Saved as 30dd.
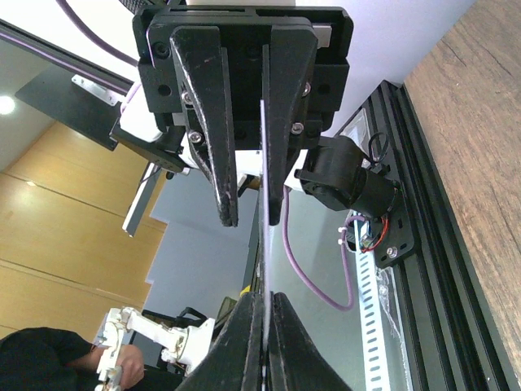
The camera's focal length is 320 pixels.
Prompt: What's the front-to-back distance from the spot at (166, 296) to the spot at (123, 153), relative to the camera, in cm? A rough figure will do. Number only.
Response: 57

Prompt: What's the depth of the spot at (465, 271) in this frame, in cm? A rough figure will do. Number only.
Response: 33

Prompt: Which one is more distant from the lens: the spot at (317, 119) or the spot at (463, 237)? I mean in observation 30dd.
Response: spot at (463, 237)

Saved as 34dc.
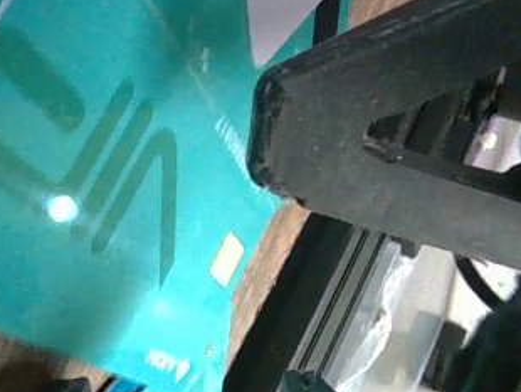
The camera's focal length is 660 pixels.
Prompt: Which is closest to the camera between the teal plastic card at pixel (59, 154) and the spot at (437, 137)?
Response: teal plastic card at pixel (59, 154)

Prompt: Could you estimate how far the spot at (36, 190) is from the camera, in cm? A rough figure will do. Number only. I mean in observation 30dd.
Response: 331

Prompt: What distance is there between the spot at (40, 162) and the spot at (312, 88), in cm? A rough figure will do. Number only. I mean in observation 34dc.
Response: 3

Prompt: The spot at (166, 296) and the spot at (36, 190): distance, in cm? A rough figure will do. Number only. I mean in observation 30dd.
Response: 177

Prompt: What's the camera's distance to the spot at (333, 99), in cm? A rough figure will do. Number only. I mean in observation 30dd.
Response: 17

